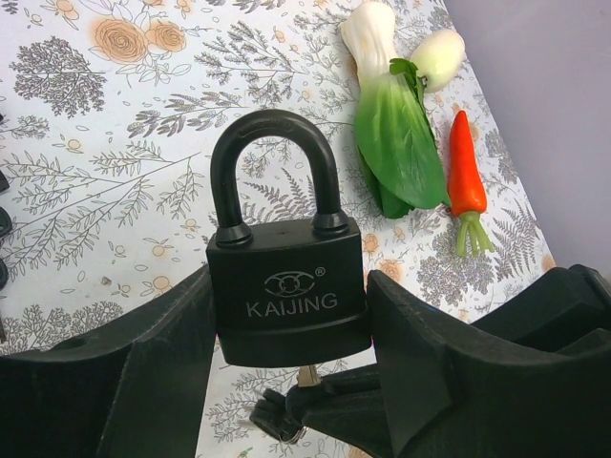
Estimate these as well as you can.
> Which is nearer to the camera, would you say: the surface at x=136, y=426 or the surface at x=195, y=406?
surface at x=136, y=426
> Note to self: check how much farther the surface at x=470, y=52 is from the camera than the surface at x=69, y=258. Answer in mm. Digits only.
351
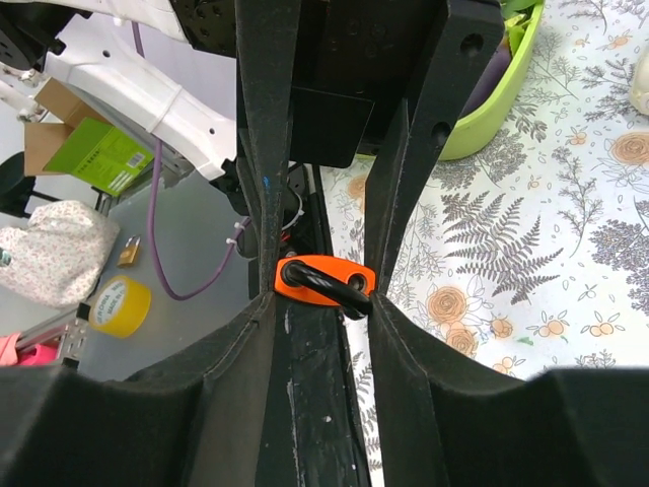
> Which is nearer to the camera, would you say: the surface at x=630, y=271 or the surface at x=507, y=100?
surface at x=630, y=271
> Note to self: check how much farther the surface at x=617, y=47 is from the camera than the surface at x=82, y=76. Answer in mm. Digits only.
70
